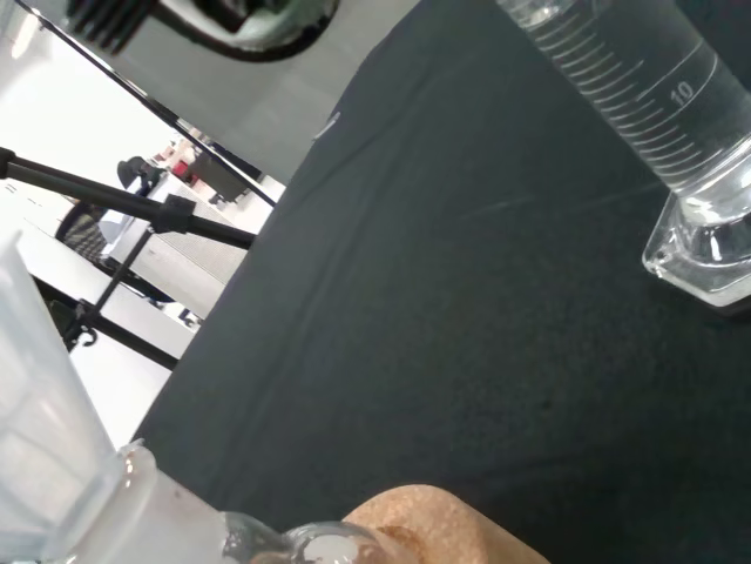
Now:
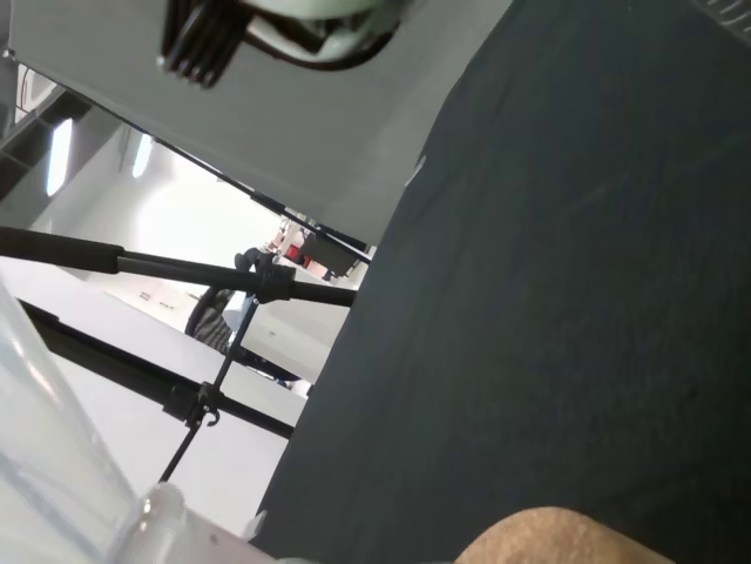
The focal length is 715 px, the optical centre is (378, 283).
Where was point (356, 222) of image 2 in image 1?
[255, 155]
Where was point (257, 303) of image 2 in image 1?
[152, 232]
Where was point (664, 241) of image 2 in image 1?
[545, 269]
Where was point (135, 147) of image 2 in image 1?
[18, 25]
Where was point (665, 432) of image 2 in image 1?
[521, 431]
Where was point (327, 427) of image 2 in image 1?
[214, 367]
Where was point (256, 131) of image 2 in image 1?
[163, 42]
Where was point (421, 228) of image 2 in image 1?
[329, 189]
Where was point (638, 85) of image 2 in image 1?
[546, 114]
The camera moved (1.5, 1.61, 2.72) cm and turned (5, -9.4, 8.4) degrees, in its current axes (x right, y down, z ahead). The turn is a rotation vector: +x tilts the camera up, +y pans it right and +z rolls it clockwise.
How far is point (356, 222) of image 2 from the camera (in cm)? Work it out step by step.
In image 1: (255, 155)
Lens distortion: small
With the camera's turn undone = (255, 155) rotated by (-5, 9.4, -8.4) degrees = (361, 230)
Parallax in y = 230 - 222 = 8 px, too small to triangulate
Estimated depth ~ 164.6 cm
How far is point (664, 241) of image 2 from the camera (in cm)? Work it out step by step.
In image 1: (545, 269)
Lens distortion: small
With the camera's turn undone = (545, 269) rotated by (-5, 9.4, -8.4) degrees = (675, 298)
Parallax in y = 298 - 241 = 57 px
Pixels from centre = 298 - 283 = 15 px
Depth = (focal length * move down - pixels from centre * move ahead) / parallax = (715 * 1.61 - 15 * 2.72) / 57 = (1151.15 - 40.8) / 57 = 1110.35 / 57 = 19.5 cm
